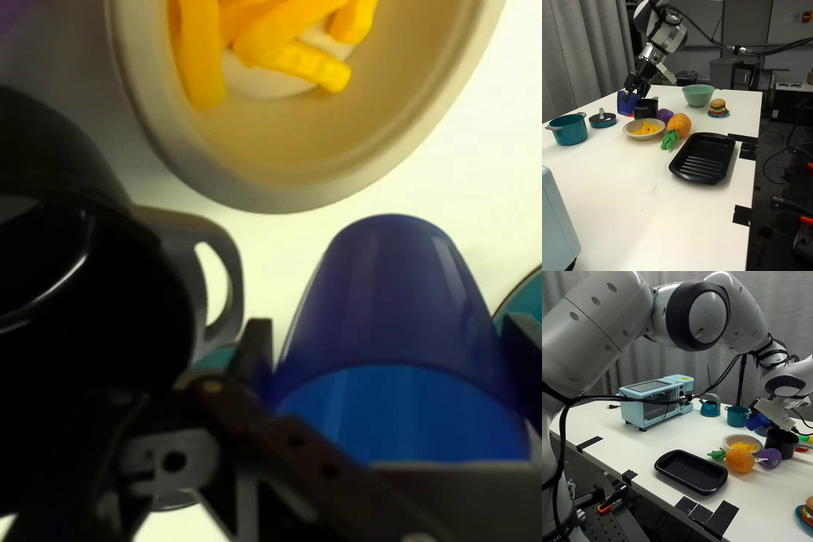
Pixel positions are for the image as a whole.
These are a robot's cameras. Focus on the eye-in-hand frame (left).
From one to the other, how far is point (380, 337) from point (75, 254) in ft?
0.42

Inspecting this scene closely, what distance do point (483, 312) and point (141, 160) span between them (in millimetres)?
134

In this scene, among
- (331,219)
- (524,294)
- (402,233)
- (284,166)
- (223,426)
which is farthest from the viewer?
(524,294)

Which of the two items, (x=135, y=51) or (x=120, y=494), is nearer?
(x=120, y=494)

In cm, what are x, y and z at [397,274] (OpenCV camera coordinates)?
(3.7, 0.1, 16.0)

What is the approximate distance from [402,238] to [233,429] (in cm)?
9.5

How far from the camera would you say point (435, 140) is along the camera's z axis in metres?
0.30

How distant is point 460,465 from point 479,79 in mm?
246

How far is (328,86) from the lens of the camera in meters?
0.22

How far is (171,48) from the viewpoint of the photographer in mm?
163

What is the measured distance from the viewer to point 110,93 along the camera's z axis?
0.19 meters

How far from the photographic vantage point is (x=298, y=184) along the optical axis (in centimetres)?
21.0

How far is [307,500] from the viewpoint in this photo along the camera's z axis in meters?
0.08

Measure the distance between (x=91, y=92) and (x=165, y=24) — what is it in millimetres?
45

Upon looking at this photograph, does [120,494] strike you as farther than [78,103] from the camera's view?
No

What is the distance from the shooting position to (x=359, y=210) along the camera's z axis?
30.0cm

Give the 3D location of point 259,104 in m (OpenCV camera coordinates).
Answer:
(-0.004, -0.066, 0.218)

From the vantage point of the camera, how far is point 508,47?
285 mm

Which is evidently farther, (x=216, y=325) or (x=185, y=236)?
(x=216, y=325)

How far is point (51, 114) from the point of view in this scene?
0.560 feet

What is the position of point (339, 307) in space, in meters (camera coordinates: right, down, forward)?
(0.019, 0.010, 0.153)

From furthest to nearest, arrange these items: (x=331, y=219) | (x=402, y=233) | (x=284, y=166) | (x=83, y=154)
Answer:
(x=331, y=219) > (x=284, y=166) > (x=402, y=233) > (x=83, y=154)

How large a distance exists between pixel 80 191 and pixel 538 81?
0.949 ft
